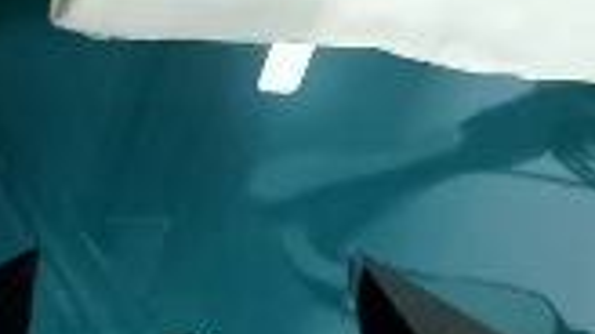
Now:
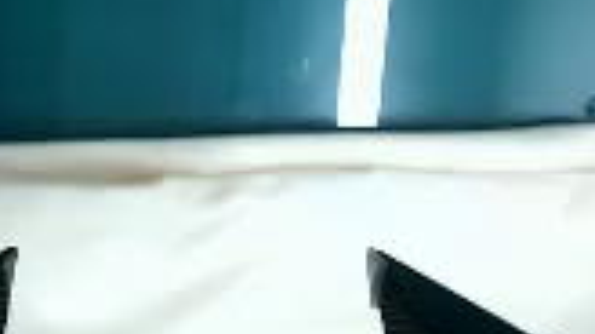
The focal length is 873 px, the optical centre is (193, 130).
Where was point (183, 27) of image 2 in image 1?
out of view
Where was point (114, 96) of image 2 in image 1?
out of view
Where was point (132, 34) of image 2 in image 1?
out of view
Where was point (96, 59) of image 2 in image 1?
out of view
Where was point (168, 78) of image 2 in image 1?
out of view
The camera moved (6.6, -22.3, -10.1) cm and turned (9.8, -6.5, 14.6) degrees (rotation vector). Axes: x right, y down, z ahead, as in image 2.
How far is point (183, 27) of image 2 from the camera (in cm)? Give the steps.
Match in image 1: out of view, so can't triangulate
Depth by eye ≈ 27.6 cm
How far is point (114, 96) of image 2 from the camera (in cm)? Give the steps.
Match in image 1: out of view, so can't triangulate
Depth by eye ≈ 27.0 cm
